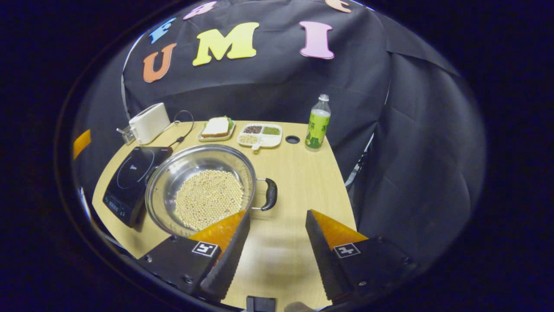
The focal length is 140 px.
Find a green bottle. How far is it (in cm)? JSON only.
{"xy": [320, 115], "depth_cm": 37.3}
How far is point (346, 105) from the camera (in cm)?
64.8
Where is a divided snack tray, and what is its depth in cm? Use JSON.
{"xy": [266, 140], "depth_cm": 49.6}
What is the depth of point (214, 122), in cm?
54.1
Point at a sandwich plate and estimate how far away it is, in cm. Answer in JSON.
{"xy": [202, 139], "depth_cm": 48.2}
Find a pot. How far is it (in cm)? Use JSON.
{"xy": [199, 158], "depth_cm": 34.6}
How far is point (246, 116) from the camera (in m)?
0.73
